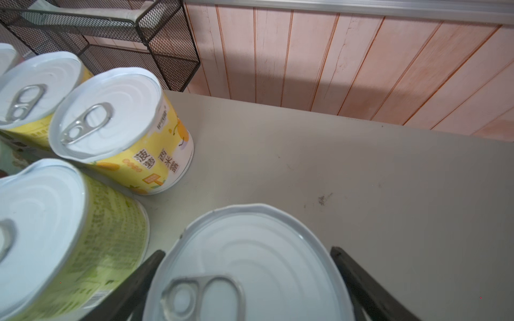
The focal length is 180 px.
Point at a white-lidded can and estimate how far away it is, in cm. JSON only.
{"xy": [118, 129], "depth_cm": 11.2}
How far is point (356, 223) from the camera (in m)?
0.130
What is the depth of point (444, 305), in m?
0.106
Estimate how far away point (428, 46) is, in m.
0.284
